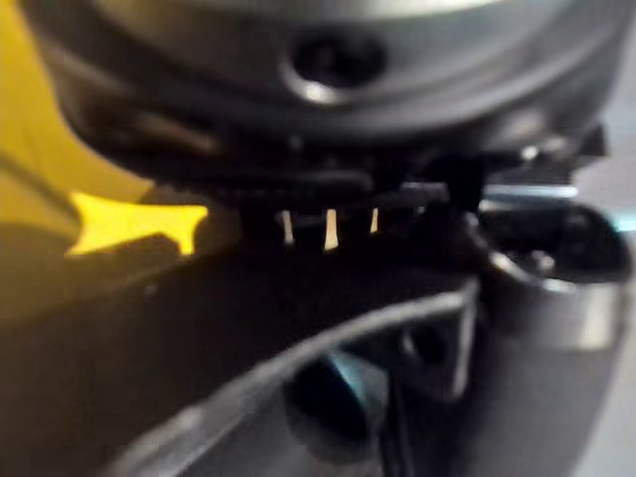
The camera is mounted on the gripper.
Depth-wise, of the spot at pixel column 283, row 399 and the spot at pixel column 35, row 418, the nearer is the spot at pixel column 35, row 418.
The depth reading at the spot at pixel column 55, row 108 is 8.2 centimetres.
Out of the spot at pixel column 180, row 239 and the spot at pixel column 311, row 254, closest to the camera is the spot at pixel column 311, row 254.
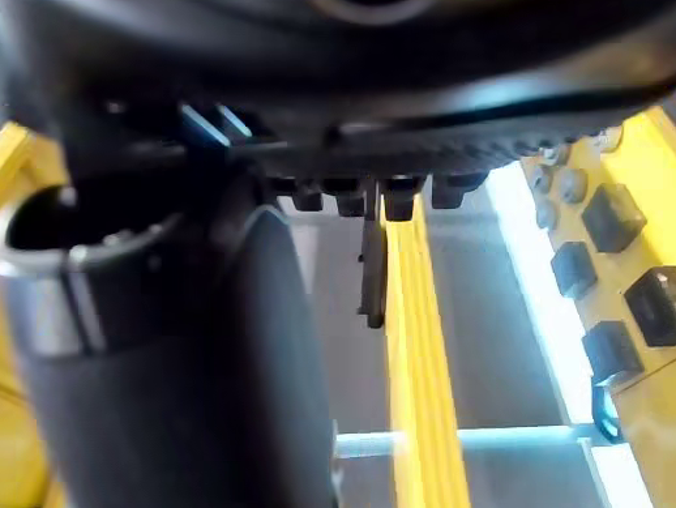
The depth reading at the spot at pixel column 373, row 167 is 7.4 centimetres.
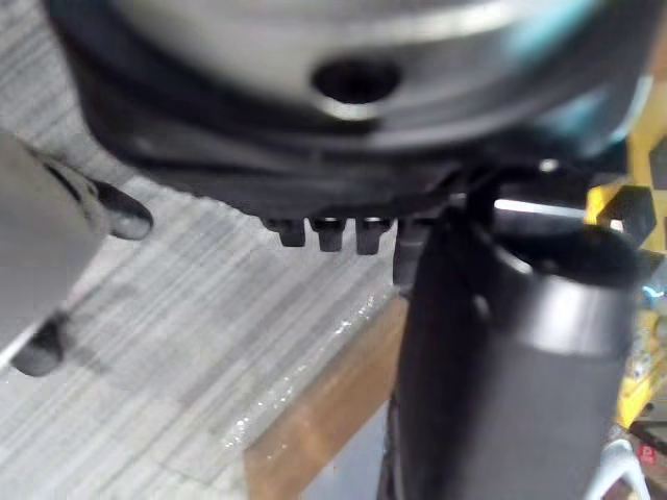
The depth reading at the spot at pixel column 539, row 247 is 4.4 centimetres.
